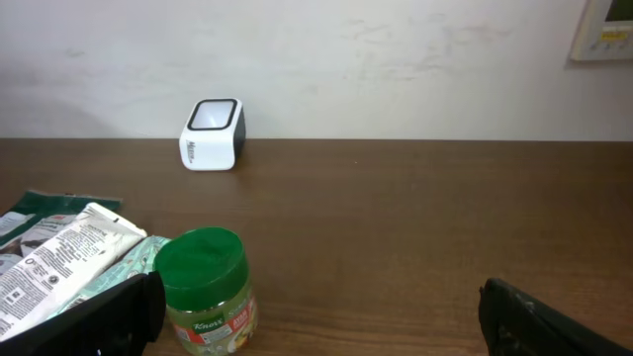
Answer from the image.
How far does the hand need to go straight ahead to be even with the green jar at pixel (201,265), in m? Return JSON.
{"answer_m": 0.109}
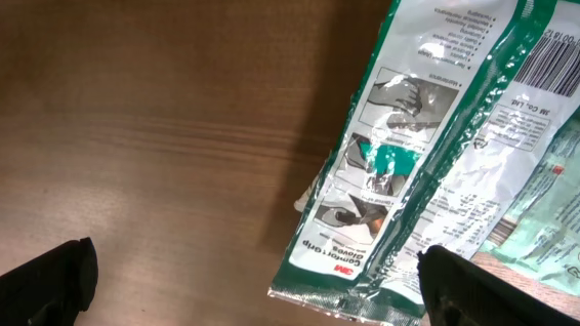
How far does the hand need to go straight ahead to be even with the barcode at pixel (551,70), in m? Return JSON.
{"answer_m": 0.129}
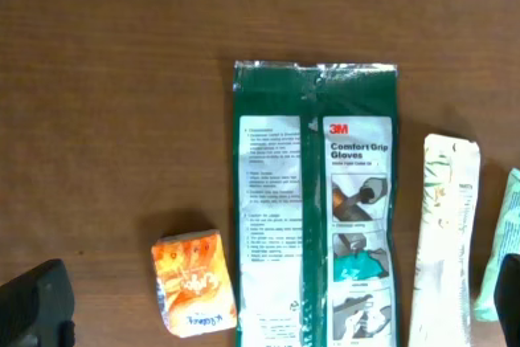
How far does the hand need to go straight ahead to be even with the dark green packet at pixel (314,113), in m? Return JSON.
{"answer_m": 0.263}
